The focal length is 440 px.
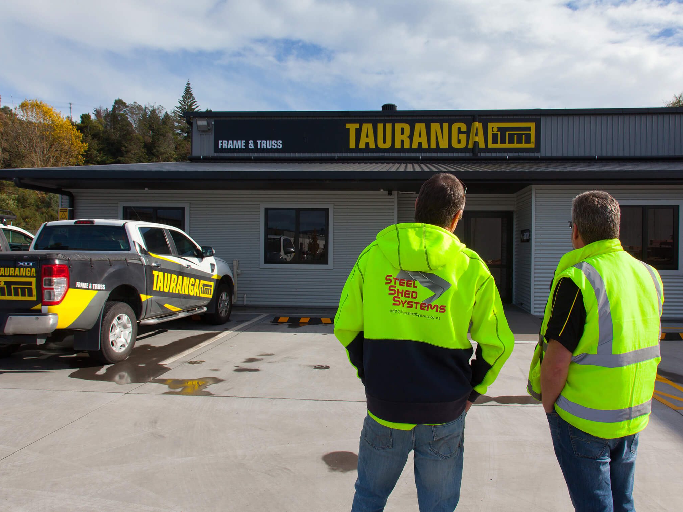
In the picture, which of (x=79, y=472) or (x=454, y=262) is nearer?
(x=454, y=262)

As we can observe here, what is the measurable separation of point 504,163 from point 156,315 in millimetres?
8767

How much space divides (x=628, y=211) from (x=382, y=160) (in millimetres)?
5905

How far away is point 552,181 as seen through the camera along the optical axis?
28.2 feet

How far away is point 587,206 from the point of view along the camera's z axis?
201 cm

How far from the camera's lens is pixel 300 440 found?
358 cm

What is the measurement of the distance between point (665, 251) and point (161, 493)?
1032 centimetres

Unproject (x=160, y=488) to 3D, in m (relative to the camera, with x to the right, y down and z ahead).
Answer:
(-1.18, 1.52, 2.89)

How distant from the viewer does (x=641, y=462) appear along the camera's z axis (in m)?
3.22

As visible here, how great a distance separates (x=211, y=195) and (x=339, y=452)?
337 inches

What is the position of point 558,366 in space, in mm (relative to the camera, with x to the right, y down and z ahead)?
(919, 468, 1849)

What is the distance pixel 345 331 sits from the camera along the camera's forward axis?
188cm

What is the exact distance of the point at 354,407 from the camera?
14.1 ft

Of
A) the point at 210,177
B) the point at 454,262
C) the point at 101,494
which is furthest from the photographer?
the point at 210,177

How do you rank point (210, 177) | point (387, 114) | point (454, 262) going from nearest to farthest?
point (454, 262)
point (210, 177)
point (387, 114)

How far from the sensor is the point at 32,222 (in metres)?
33.4

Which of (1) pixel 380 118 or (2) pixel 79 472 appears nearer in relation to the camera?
(2) pixel 79 472

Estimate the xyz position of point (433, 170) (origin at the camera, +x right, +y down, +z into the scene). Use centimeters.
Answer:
(188, -173, 889)

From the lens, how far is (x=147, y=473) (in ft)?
10.1

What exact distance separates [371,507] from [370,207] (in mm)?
8977

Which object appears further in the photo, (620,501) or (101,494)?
(101,494)

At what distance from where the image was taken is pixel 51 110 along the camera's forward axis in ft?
169

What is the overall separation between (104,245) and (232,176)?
3.15 meters
